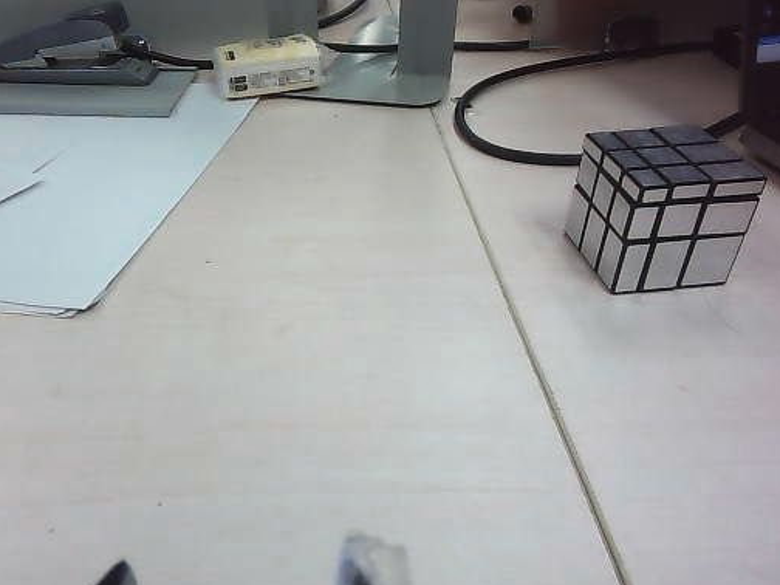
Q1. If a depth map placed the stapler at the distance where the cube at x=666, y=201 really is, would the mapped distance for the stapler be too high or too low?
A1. too low

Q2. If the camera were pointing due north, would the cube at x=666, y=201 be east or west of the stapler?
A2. east

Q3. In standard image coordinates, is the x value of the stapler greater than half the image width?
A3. no

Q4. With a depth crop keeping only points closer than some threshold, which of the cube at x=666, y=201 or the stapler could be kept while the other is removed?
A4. the cube

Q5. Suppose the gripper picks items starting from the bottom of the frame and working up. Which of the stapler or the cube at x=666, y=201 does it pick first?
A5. the cube

